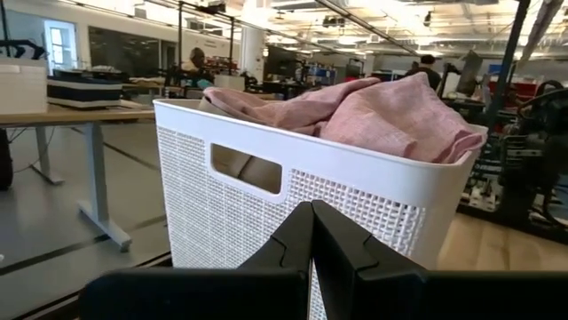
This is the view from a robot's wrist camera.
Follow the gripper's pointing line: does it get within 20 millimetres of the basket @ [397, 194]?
No.
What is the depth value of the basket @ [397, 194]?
161 millimetres.
